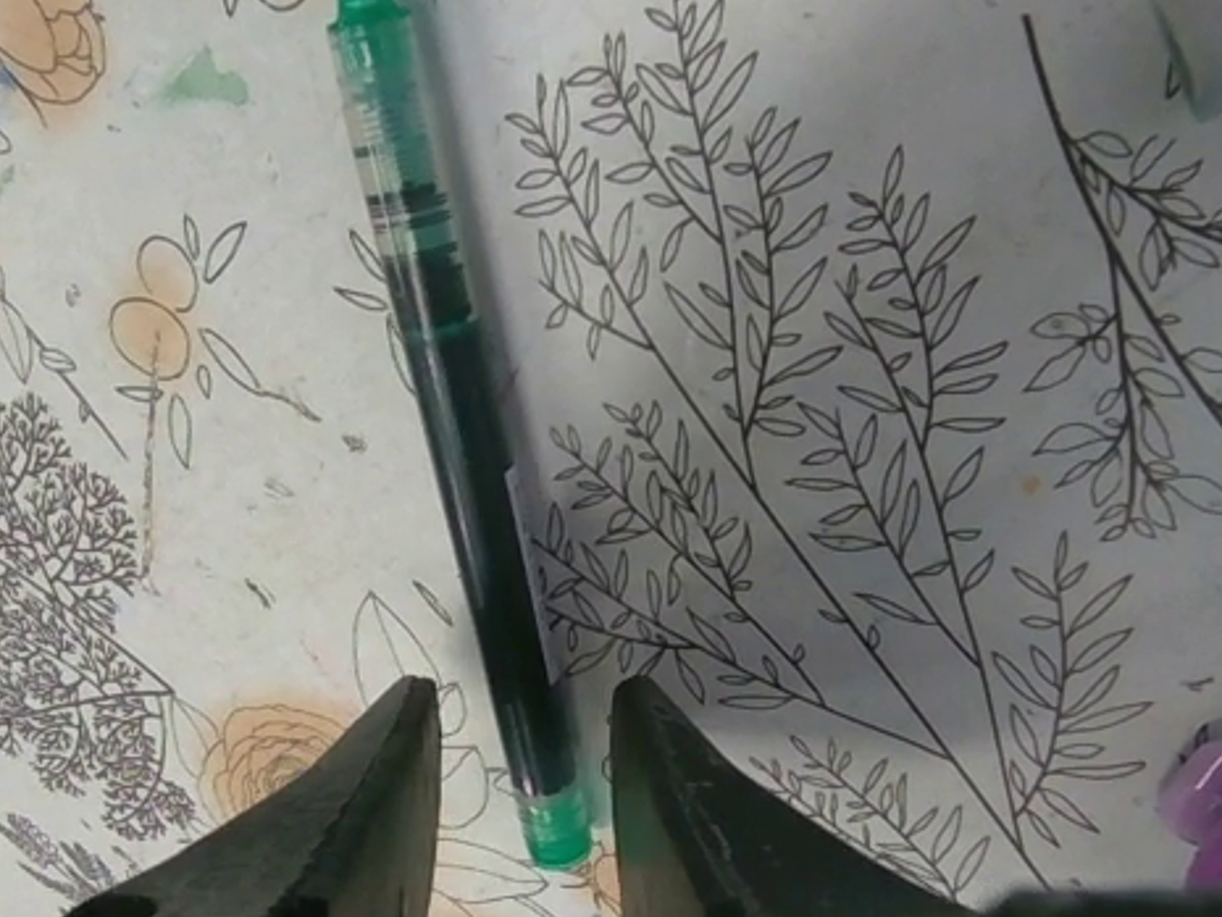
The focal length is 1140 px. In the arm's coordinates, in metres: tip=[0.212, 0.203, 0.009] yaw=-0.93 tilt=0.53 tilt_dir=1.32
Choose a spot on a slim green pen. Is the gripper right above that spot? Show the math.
Slim green pen: pixel (374, 35)
Where the gripper would land: (522, 699)
Gap right in the image ≈ -0.014 m
Gap up in the image ≈ 0.079 m
Image right, in the arm's axes = (cos(yaw), sin(yaw)) = (cos(-0.93), sin(-0.93)) = (0.598, -0.802)
Image up, in the arm's axes = (-sin(yaw), cos(yaw)) = (0.802, 0.598)
Move = gap right · image right + gap up · image up = -0.014 · (0.598, -0.802) + 0.079 · (0.802, 0.598) = (0.055, 0.058) m
New position = tip + move = (0.212, 0.203) + (0.055, 0.058) = (0.267, 0.261) m
Length of the move = √(0.055² + 0.058²) = 0.080 m
Lined up (within 0.02 m)? 0.080 ≥ 0.02, so no
